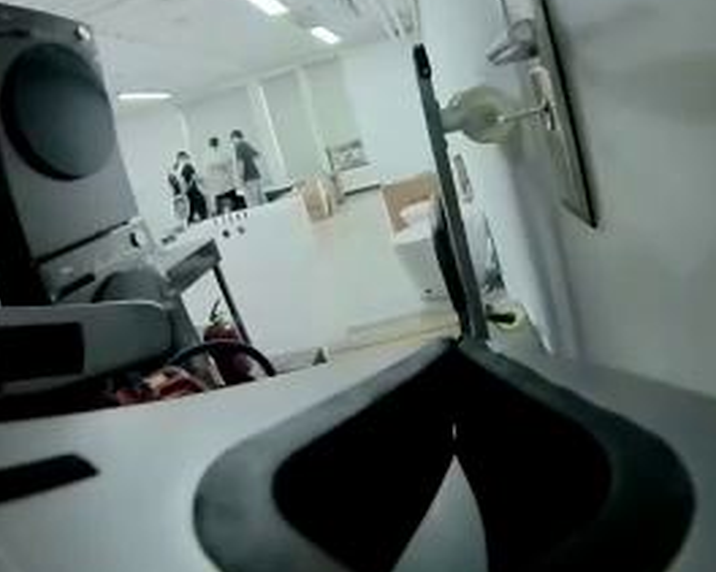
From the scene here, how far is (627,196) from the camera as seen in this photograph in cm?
28.9

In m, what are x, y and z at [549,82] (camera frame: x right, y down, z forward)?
(0.185, -0.192, 0.336)

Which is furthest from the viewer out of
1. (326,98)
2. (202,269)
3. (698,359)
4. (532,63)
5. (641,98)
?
(326,98)

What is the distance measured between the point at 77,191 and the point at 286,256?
317.8 centimetres

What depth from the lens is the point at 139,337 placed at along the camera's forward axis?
177 millimetres

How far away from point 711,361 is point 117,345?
0.351 m

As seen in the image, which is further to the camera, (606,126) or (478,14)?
(478,14)

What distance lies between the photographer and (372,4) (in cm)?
375.2

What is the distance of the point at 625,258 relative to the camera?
34.0cm

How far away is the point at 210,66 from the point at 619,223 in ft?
20.450

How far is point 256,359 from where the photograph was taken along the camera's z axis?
152.8 cm

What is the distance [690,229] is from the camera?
21.5 cm

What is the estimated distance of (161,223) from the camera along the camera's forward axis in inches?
238.21

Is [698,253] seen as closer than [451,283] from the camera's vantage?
Yes

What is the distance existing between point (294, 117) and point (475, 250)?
430.0 centimetres

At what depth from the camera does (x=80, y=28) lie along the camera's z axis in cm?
130.0

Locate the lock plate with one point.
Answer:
(546, 79)

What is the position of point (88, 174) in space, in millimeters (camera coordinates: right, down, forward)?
(-977, -324, 1374)
